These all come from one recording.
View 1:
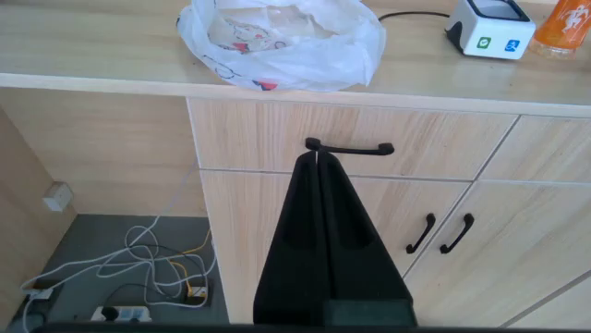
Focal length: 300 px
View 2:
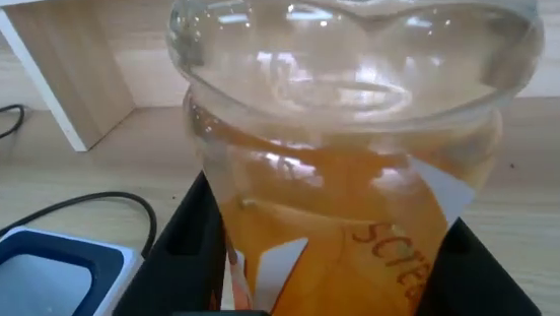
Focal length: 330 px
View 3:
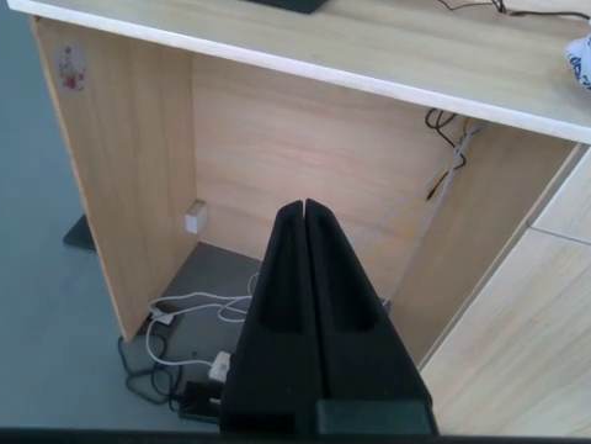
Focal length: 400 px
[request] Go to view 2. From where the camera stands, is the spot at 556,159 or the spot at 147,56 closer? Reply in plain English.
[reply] Pretty sure it's the spot at 556,159.
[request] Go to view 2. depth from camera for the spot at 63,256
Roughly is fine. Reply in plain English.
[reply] I'd say 0.16 m.
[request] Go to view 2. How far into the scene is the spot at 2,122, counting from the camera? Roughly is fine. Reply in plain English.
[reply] Somewhere near 0.42 m.
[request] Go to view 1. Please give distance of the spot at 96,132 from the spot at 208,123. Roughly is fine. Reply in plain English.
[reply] I'd say 0.78 m.
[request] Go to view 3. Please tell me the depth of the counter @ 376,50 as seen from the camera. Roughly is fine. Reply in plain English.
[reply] The camera is 0.56 m from the counter @ 376,50.
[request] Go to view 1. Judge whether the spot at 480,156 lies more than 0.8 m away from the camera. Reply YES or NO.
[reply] NO
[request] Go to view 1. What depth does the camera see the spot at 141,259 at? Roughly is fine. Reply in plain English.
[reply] The camera is 1.14 m from the spot at 141,259.
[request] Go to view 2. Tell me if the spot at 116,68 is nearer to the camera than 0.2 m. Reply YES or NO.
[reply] NO
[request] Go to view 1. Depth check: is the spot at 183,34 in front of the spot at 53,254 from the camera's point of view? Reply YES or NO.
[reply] YES
